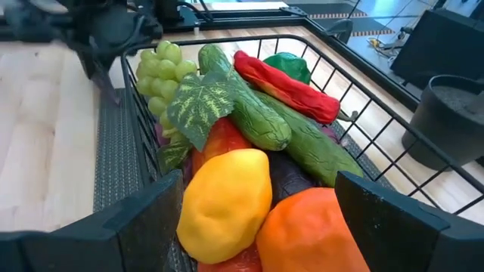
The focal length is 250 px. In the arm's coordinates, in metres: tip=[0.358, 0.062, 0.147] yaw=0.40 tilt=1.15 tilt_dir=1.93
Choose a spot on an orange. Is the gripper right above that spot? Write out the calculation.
Orange: pixel (306, 230)
Going straight down, the gripper lands at: (252, 223)
Error right in the picture ~ 0.025 m
Error up in the picture ~ -0.010 m
Picture right, in the arm's axes = (cos(yaw), sin(yaw)) = (cos(0.40), sin(0.40)) = (0.921, 0.389)
Picture up, in the arm's axes = (-sin(yaw), cos(yaw)) = (-0.389, 0.921)
Move = error right * picture right + error up * picture up = 0.025 * (0.921, 0.389) + (-0.010) * (-0.389, 0.921) = (0.027, 0.001) m
Target = tip + move = (0.358, 0.062) + (0.027, 0.001) = (0.385, 0.063) m
Distance to move = sqrt(0.027**2 + 0.001**2) = 0.027 m
Lined up (within 0.02 m)? 0.027 >= 0.02, so no
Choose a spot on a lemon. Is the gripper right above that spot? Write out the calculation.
Lemon: pixel (228, 199)
Going straight down, the gripper lands at: (252, 223)
Error right in the picture ~ -0.014 m
Error up in the picture ~ 0.009 m
Picture right, in the arm's axes = (cos(yaw), sin(yaw)) = (cos(0.40), sin(0.40)) = (0.921, 0.389)
Picture up, in the arm's axes = (-sin(yaw), cos(yaw)) = (-0.389, 0.921)
Move = error right * picture right + error up * picture up = -0.014 * (0.921, 0.389) + 0.009 * (-0.389, 0.921) = (-0.016, 0.003) m
Target = tip + move = (0.358, 0.062) + (-0.016, 0.003) = (0.342, 0.065) m
Distance to move = sqrt((-0.016)**2 + 0.003**2) = 0.016 m
Lined up (within 0.02 m)? 0.016 < 0.02, so yes
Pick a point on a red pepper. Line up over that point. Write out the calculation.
Red pepper: pixel (287, 87)
Going straight down, the gripper lands at: (252, 223)
Error right in the picture ~ 0.042 m
Error up in the picture ~ 0.150 m
Picture right, in the arm's axes = (cos(yaw), sin(yaw)) = (cos(0.40), sin(0.40)) = (0.921, 0.389)
Picture up, in the arm's axes = (-sin(yaw), cos(yaw)) = (-0.389, 0.921)
Move = error right * picture right + error up * picture up = 0.042 * (0.921, 0.389) + 0.150 * (-0.389, 0.921) = (-0.020, 0.154) m
Target = tip + move = (0.358, 0.062) + (-0.020, 0.154) = (0.338, 0.216) m
Distance to move = sqrt((-0.020)**2 + 0.154**2) = 0.155 m
Already lined up (within 0.02 m)? 0.155 >= 0.02, so no
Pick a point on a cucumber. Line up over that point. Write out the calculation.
Cucumber: pixel (249, 113)
Going straight down, the gripper lands at: (252, 223)
Error right in the picture ~ 0.000 m
Error up in the picture ~ 0.092 m
Picture right, in the arm's axes = (cos(yaw), sin(yaw)) = (cos(0.40), sin(0.40)) = (0.921, 0.389)
Picture up, in the arm's axes = (-sin(yaw), cos(yaw)) = (-0.389, 0.921)
Move = error right * picture right + error up * picture up = 0.000 * (0.921, 0.389) + 0.092 * (-0.389, 0.921) = (-0.036, 0.085) m
Target = tip + move = (0.358, 0.062) + (-0.036, 0.085) = (0.322, 0.147) m
Distance to move = sqrt((-0.036)**2 + 0.085**2) = 0.092 m
Already lined up (within 0.02 m)? 0.092 >= 0.02, so no
